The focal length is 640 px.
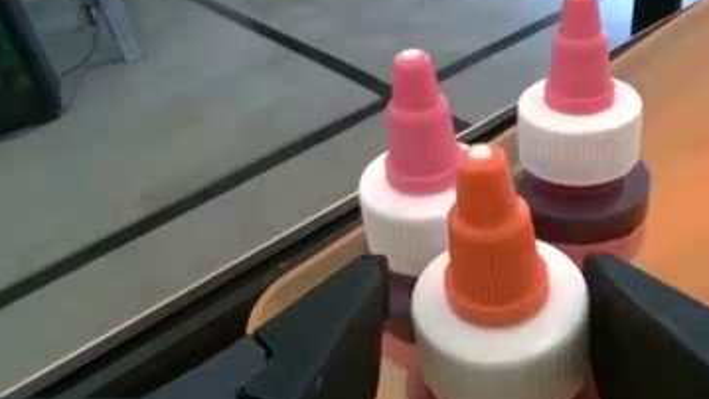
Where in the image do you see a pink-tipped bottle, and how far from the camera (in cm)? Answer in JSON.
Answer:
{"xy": [415, 168], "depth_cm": 11.2}

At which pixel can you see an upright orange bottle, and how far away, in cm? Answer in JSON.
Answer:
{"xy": [496, 330], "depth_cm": 9.0}

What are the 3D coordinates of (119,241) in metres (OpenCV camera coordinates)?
(-0.593, 0.106, 1.717)

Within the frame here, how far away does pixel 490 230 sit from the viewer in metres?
0.086

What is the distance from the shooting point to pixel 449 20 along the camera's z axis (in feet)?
8.163

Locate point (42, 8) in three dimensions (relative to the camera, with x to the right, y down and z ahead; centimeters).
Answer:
(-150.1, -92.9, 324.5)

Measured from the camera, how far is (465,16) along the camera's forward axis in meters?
2.500

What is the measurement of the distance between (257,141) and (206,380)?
6.411 feet

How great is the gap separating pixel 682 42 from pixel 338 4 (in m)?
2.704

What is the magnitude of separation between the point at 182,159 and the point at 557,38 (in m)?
1.940

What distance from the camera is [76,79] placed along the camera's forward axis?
103.16 inches

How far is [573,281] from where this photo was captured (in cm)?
9.5

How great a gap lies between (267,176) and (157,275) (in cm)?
41.6

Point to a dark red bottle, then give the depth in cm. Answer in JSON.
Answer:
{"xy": [585, 151], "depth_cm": 12.5}

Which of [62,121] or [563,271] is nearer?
[563,271]

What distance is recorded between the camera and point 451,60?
7.273 ft

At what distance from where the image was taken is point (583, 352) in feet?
0.303

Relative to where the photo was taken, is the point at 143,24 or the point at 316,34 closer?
the point at 316,34

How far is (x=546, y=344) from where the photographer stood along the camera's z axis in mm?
87

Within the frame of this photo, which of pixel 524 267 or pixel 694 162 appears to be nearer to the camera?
pixel 524 267
